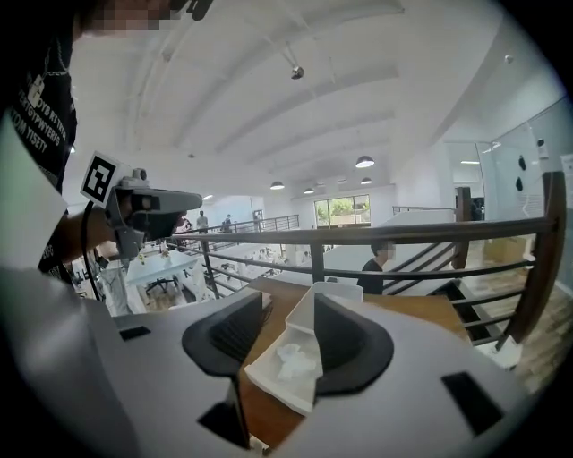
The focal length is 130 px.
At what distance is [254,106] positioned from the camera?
2.60 metres

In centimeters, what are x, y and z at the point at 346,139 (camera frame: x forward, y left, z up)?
(420.7, -216.1, 321.4)

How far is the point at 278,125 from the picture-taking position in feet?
11.39

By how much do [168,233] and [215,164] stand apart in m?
6.19

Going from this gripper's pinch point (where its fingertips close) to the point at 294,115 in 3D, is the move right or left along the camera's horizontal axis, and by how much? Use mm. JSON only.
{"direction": "right", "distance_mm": 179}

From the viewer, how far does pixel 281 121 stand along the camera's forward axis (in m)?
3.28

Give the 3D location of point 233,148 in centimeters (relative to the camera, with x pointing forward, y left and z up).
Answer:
(434.9, 200.2, 289.1)

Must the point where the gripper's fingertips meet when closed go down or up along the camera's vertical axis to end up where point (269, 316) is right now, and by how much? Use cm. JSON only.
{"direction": "down", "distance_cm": 31.1}

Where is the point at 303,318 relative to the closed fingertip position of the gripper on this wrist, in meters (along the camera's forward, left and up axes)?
(0.258, -0.053, -0.226)

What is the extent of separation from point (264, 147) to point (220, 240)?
181.82 inches

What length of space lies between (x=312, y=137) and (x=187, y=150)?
4262 millimetres

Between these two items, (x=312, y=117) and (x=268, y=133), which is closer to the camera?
(x=312, y=117)

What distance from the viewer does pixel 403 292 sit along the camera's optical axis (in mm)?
1620

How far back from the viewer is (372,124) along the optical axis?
321.2 cm

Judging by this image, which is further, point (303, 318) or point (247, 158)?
point (247, 158)

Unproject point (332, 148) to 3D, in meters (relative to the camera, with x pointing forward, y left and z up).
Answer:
(4.820, -1.795, 3.200)

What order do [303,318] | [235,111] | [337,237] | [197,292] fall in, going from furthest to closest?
[235,111] > [197,292] > [337,237] > [303,318]

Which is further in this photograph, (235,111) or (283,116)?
(283,116)

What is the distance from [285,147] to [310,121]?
1419mm

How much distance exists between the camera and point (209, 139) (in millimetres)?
3481

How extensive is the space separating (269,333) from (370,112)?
4.96 meters

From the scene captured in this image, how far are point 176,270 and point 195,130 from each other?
3787mm

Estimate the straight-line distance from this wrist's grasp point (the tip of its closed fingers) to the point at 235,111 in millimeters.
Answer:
4090

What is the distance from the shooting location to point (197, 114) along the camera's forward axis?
2249mm

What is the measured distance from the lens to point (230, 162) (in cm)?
526.7

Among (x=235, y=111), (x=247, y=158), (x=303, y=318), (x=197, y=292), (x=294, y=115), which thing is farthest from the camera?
(x=247, y=158)

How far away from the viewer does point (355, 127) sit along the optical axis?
3.47 meters
